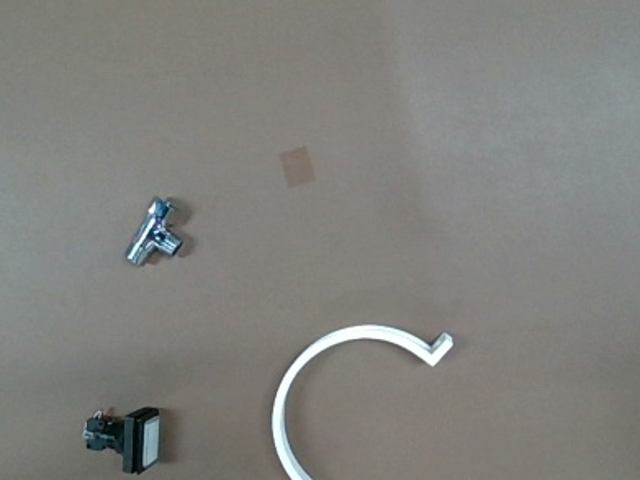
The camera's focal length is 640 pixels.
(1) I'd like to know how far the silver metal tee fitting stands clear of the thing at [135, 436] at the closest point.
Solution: About 12.3cm.
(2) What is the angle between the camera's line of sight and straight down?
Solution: About 3 degrees.
